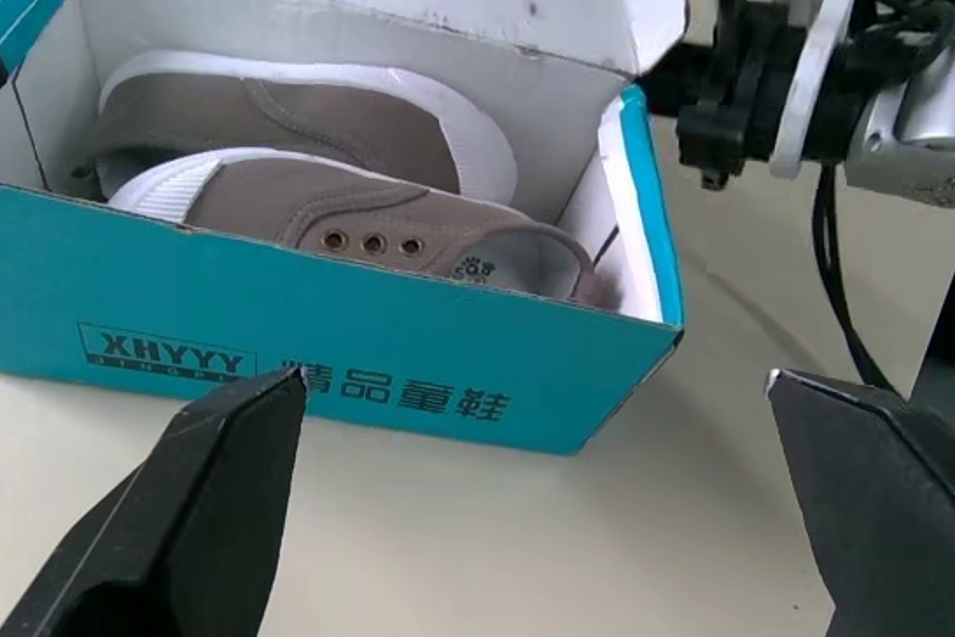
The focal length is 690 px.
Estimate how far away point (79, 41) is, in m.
0.230
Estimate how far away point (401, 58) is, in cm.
24.7
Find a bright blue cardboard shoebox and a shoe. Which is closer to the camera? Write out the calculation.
Bright blue cardboard shoebox: at (56, 286), depth ≈ 17.8 cm
Shoe: at (390, 121), depth ≈ 23.8 cm
Depths: 17.8 < 23.8
Closer to the camera: bright blue cardboard shoebox
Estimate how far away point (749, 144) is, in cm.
25.4
